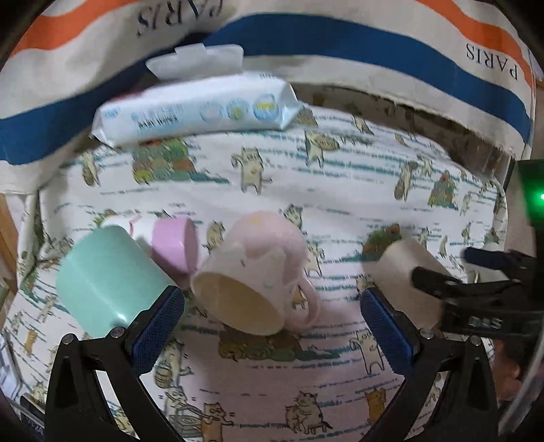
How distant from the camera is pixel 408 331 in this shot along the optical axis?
0.207ft

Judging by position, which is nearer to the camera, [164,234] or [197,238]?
[164,234]

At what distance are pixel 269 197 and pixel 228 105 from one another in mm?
108

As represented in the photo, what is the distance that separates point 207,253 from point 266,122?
16.6 centimetres

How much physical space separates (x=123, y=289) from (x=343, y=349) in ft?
0.620

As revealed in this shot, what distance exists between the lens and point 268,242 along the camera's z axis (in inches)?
6.37

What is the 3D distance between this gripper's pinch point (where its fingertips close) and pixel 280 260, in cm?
2.6

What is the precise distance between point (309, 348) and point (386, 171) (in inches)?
8.35

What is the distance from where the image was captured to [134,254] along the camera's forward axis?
0.129 m

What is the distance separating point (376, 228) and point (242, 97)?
0.757 ft

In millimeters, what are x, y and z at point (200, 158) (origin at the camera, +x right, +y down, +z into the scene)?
(-71, -69, 195)

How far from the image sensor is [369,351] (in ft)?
0.527

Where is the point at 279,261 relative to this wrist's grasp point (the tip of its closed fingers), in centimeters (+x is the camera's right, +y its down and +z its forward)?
(0.7, -0.9, 2.2)

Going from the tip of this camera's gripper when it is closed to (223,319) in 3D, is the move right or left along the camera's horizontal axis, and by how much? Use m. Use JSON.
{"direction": "left", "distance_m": 0.044}

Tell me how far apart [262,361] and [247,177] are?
17.8 centimetres

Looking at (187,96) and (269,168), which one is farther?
(269,168)

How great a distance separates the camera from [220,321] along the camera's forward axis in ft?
0.598

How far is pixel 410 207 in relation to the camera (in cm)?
24.8

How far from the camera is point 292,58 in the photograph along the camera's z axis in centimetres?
20.5

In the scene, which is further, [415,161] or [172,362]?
[415,161]

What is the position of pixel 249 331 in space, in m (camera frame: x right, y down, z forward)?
(-0.020, 0.095, 0.174)

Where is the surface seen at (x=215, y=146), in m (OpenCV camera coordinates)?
(-0.054, -0.079, 0.189)

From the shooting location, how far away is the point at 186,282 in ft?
0.674

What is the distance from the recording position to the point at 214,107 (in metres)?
0.157

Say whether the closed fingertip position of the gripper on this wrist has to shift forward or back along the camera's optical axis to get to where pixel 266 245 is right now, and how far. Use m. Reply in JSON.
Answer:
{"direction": "forward", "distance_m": 0.028}

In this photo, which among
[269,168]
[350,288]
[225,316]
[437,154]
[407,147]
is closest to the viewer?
[225,316]

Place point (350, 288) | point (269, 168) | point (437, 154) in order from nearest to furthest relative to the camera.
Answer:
1. point (269, 168)
2. point (350, 288)
3. point (437, 154)
